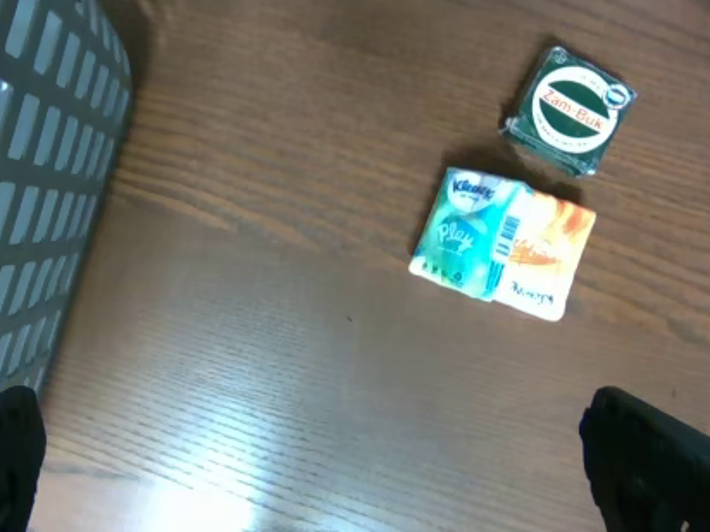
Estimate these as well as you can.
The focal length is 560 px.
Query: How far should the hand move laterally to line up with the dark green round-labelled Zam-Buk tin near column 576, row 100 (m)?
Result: Estimate: 0.173m right.
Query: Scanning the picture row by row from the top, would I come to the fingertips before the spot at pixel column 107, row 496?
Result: Yes.
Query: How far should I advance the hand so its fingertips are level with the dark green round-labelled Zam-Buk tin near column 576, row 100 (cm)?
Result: 28.8cm or so.
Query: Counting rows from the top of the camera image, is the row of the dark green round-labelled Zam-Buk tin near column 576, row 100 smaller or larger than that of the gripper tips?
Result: The row number is smaller for the dark green round-labelled Zam-Buk tin near column 576, row 100.
